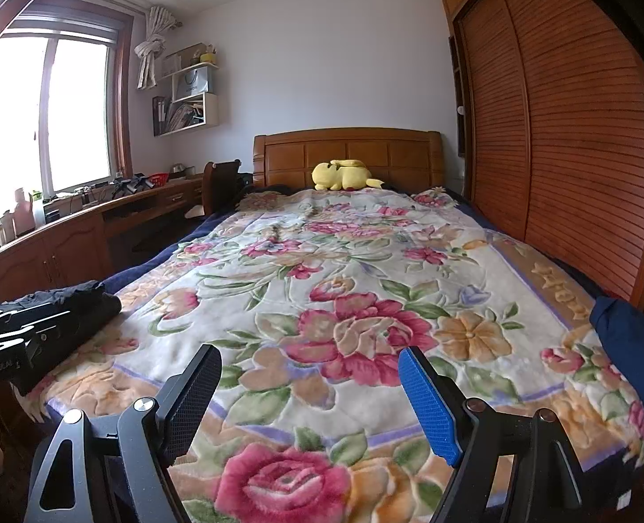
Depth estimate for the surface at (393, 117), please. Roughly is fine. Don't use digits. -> six feet
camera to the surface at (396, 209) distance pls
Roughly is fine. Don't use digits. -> four feet
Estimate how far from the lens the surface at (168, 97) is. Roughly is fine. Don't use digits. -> six feet
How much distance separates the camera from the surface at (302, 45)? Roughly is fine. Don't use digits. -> five feet
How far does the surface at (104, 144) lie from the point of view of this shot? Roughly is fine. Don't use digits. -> five feet
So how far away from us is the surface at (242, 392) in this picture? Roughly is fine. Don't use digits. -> one foot
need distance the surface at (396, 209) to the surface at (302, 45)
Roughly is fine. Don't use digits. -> five feet
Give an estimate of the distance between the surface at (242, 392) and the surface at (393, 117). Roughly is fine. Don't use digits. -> seven feet
